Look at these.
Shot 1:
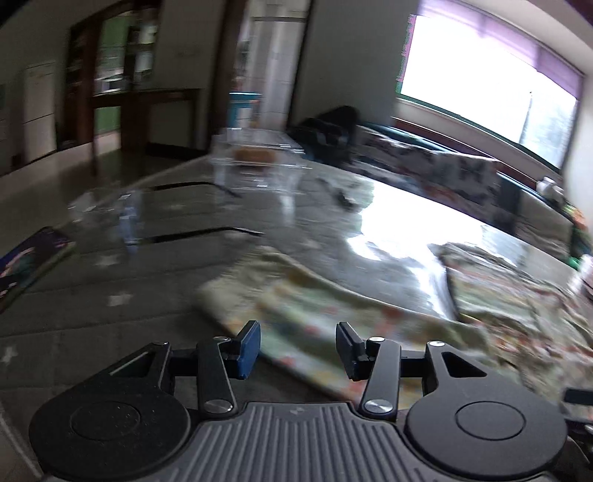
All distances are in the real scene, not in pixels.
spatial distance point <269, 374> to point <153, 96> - 266 cm
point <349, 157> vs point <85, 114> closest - point <349, 157>
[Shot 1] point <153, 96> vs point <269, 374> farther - point <153, 96>
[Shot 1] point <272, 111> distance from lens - 392 cm
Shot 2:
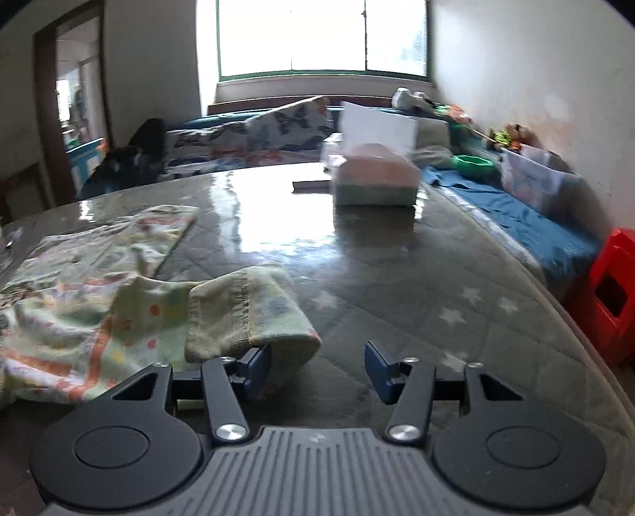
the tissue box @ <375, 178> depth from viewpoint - 37 cm
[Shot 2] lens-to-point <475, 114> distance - 185 cm
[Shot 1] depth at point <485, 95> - 193 cm
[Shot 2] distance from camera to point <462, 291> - 24 cm
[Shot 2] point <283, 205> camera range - 40 cm
